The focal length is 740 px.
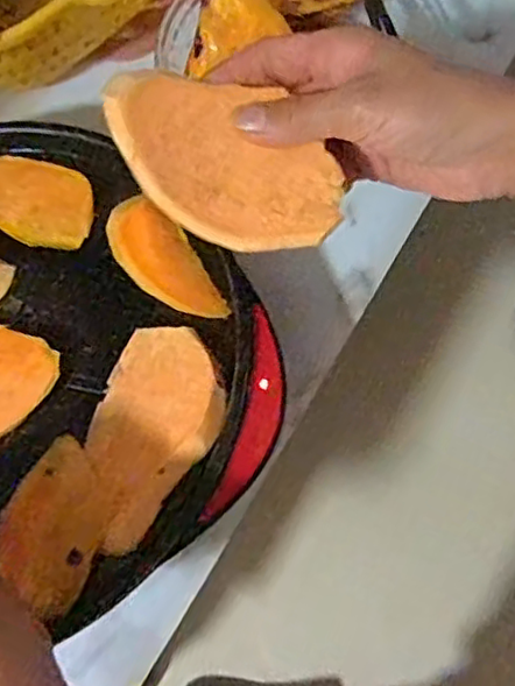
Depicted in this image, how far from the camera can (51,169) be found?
0.434 m

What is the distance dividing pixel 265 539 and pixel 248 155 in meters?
0.623

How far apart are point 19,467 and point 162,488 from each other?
0.073m

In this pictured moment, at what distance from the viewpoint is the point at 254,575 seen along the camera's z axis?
2.777ft

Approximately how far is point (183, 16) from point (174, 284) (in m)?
0.209

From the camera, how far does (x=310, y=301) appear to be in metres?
0.440

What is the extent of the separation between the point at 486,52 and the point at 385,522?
559 mm

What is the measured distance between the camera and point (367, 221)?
1.473ft

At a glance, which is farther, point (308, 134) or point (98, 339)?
point (98, 339)

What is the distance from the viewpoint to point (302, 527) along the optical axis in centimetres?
87.2

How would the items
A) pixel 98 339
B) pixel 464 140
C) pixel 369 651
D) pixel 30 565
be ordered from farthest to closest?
pixel 369 651, pixel 98 339, pixel 30 565, pixel 464 140

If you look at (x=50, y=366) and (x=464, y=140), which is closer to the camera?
(x=464, y=140)

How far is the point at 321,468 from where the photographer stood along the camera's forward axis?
894 mm

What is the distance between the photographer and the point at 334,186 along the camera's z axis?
0.310 m

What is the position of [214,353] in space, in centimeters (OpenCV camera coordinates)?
(-2.1, 0.4, 38.9)

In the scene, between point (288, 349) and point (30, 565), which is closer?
point (30, 565)

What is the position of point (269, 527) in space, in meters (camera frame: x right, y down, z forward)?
(0.017, 0.204, 0.870)

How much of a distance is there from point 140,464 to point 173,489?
0.021 m

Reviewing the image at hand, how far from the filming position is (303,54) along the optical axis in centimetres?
31.1

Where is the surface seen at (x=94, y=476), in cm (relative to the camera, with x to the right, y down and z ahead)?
(-7.6, 6.2, 37.4)

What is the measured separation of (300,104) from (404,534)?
2.191 feet

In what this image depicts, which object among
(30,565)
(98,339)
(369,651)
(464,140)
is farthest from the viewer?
(369,651)

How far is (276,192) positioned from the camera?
313 mm
